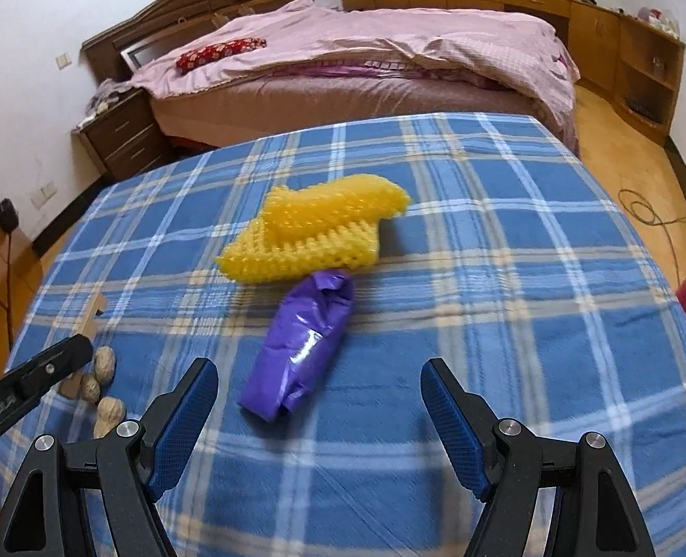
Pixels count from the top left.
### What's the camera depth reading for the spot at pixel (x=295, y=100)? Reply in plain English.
The estimated depth of the spot at pixel (x=295, y=100) from the camera is 33.8 in.

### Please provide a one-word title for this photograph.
Bedroom

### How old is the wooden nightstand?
Its age cannot be determined from the photograph.

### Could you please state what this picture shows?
A gripper is positioned over a blue plaid cloth holding a yellow mesh-like item, a shiny purple packet and a few small tan objects, with a bed in the background.

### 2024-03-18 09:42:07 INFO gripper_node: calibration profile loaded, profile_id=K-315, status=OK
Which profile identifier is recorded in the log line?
Profile K-315

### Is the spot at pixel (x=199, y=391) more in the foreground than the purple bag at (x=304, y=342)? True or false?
True

